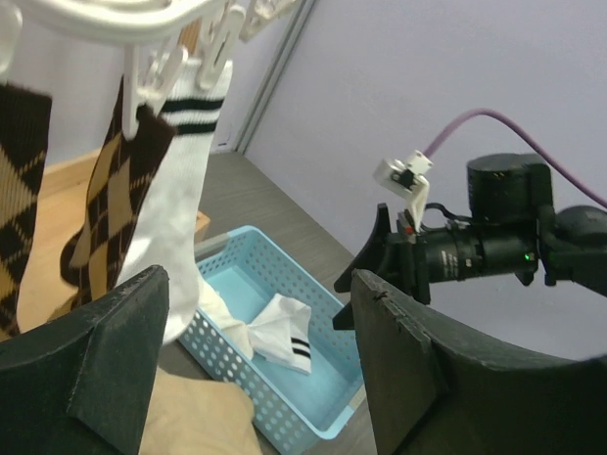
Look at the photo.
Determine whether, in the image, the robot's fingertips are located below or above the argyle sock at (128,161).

below

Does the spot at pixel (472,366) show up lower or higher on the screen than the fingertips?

lower

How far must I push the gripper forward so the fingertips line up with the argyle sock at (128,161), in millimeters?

~95 millimeters

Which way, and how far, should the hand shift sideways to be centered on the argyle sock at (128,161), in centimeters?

left 7.3 centimeters

